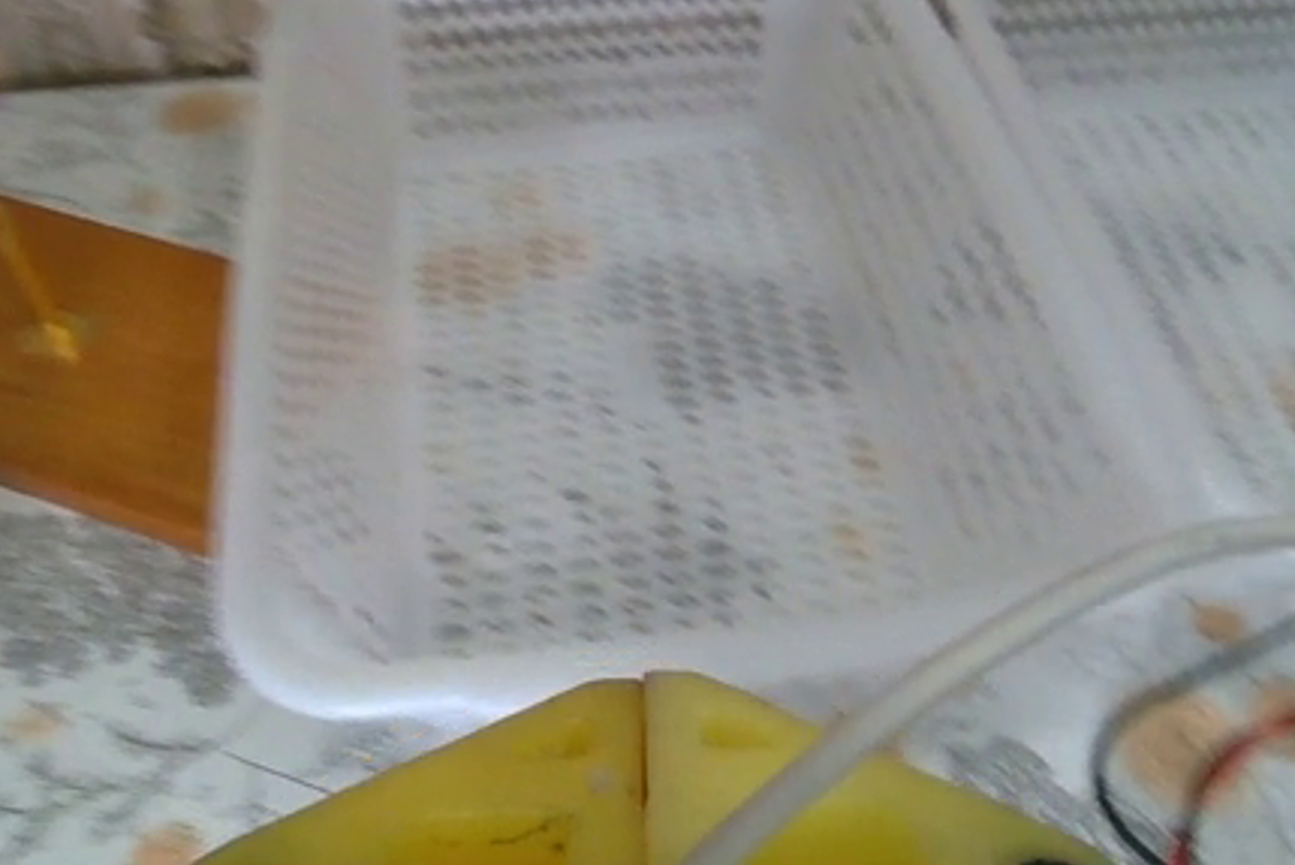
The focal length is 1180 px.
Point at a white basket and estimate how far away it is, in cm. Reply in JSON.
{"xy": [670, 336], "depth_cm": 48.6}
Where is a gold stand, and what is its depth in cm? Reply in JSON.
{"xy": [55, 372], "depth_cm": 45.2}
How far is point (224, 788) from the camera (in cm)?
36.5
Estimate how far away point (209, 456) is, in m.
0.428
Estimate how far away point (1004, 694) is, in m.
0.391
